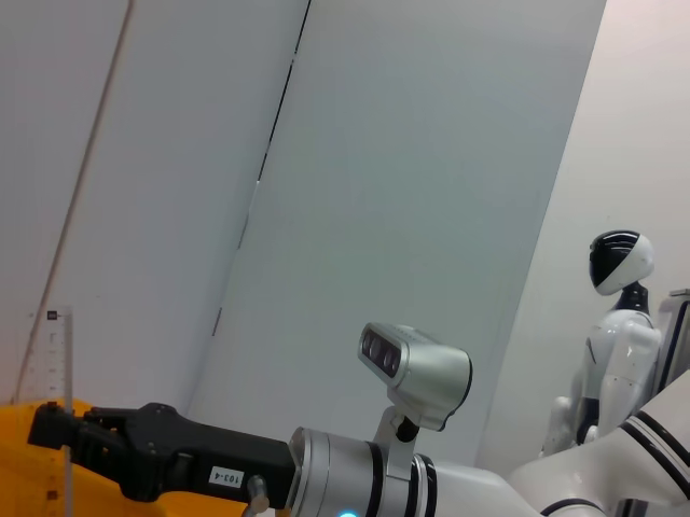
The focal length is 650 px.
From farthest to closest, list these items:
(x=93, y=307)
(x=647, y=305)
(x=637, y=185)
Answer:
(x=637, y=185)
(x=647, y=305)
(x=93, y=307)

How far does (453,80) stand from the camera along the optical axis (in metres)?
0.889

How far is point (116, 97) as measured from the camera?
1.885 ft

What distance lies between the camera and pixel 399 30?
0.916 meters

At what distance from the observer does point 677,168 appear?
2541mm

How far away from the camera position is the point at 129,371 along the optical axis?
733 mm

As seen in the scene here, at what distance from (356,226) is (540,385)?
1.939m

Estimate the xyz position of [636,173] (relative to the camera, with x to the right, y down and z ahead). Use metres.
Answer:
(1.163, -0.340, 2.579)

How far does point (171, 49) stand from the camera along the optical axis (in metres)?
0.638

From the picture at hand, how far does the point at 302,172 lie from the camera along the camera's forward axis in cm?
93.5

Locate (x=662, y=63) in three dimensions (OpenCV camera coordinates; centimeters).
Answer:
(124.8, -76.3, 254.7)

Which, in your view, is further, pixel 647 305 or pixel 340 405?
pixel 647 305

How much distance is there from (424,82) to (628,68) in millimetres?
2029

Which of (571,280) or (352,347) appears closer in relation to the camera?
(352,347)

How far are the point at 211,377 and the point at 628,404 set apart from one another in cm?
130.6

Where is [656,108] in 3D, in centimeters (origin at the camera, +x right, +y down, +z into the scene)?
(122.8, -59.1, 255.8)

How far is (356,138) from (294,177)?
4.06 inches

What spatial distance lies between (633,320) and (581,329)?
0.698 metres

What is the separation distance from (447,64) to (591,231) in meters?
1.924

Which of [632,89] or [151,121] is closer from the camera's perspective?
[151,121]

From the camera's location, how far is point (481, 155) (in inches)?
34.30

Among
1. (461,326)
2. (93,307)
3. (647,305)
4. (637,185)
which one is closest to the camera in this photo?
(93,307)

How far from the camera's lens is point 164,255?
0.737 metres
